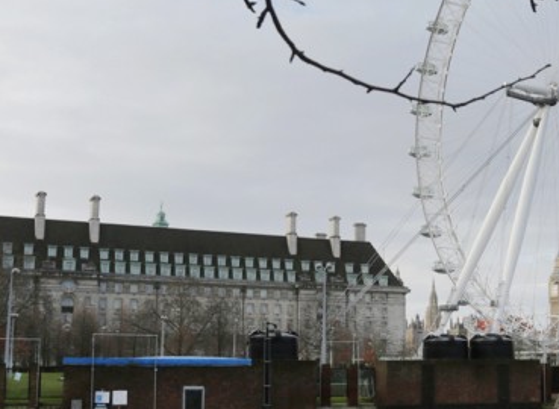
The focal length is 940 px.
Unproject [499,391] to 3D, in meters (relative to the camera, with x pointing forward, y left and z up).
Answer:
(38.70, -9.24, -7.90)

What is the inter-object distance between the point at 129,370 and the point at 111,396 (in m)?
1.52

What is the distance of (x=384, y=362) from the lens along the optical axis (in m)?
39.0

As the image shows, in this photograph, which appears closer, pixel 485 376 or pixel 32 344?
pixel 485 376

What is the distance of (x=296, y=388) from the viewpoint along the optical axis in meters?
35.5

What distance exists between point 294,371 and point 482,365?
853cm

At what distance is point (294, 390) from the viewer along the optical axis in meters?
35.5

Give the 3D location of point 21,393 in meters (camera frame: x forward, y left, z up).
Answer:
(48.19, 12.72, -9.41)

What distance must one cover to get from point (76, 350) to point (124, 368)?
47.1m

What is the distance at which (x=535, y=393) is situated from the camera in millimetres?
38927

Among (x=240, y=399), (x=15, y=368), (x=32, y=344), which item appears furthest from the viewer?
(x=32, y=344)

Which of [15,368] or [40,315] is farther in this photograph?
[40,315]

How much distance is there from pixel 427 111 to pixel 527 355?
108 ft

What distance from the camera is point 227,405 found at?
34.8m

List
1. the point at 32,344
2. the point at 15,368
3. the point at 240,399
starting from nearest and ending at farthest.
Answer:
1. the point at 240,399
2. the point at 15,368
3. the point at 32,344

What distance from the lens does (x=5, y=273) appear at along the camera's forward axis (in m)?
74.3

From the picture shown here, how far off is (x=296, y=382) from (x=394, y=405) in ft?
16.2

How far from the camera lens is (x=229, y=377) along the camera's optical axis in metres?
35.0

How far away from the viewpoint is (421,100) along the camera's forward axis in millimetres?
2637

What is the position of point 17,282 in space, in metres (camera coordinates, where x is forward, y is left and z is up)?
(79.46, 21.29, -6.42)

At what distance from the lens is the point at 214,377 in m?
34.9

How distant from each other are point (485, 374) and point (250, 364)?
10.0m
